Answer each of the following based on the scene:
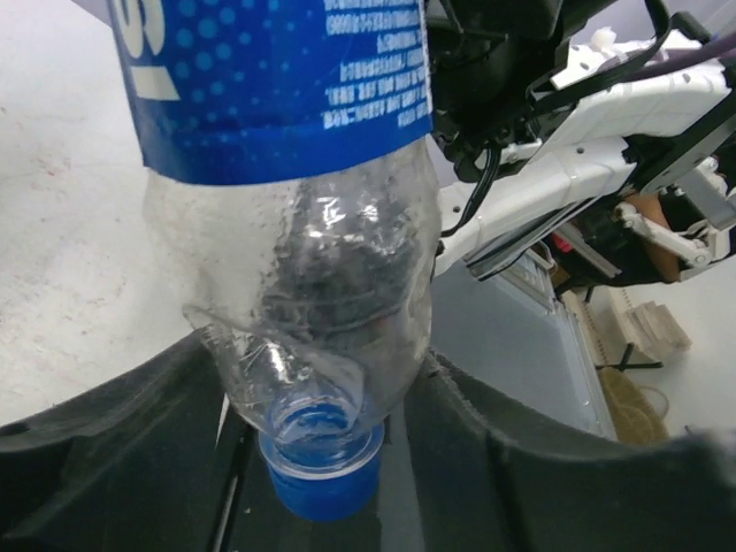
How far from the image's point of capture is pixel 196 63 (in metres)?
0.065

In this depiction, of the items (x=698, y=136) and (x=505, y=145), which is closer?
(x=505, y=145)

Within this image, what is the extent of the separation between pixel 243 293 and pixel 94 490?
0.037 meters

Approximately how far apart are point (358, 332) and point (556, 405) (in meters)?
0.731

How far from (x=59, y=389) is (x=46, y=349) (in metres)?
0.031

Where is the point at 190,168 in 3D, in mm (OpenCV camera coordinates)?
(-27, -16, 74)

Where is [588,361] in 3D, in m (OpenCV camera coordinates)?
(0.373, 0.146, 0.876)

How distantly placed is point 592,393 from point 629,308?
5.465ft

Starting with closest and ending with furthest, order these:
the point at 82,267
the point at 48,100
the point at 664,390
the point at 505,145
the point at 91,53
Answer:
the point at 505,145
the point at 82,267
the point at 48,100
the point at 91,53
the point at 664,390

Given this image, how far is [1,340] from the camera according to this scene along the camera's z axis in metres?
0.309

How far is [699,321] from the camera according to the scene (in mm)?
2155

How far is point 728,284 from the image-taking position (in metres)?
2.125

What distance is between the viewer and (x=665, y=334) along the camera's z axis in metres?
2.130

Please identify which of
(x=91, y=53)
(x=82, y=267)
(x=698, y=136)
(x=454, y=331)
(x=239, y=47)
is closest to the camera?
(x=239, y=47)

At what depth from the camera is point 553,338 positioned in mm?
876

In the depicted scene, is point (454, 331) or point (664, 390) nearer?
point (454, 331)

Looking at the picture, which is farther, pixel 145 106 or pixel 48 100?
pixel 48 100

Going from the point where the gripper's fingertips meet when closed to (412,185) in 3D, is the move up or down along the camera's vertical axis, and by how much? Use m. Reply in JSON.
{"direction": "up", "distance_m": 0.034}

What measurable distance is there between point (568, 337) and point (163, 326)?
2.403 ft

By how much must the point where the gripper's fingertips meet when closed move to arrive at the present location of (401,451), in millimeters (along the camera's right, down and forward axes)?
(50, 153, 341)

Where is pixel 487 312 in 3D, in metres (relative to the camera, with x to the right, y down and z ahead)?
(0.178, 0.055, 0.770)

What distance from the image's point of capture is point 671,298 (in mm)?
2291

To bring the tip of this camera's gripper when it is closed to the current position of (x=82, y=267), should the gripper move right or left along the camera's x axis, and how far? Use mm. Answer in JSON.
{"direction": "left", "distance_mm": 210}

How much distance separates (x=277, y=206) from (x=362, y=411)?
0.163ft

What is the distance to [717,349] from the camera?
6.762 ft

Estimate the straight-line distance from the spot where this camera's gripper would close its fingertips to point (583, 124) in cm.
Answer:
26.6

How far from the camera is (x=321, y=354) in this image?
9.3 centimetres
